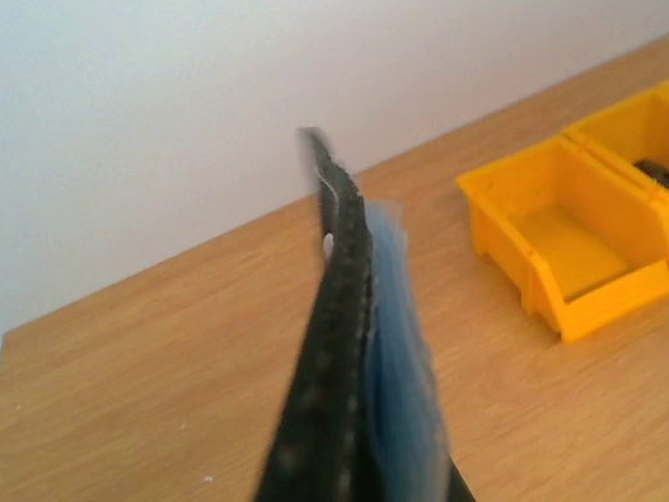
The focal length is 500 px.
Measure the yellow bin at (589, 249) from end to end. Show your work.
Real size ≈ 13.5 cm
Opposite edges: (500, 266), (645, 194)
Size in pixels = √((645 − 500)² + (266 − 194)²) = 162 px
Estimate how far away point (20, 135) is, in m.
0.483
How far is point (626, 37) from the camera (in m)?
0.720
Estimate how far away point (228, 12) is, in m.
0.494
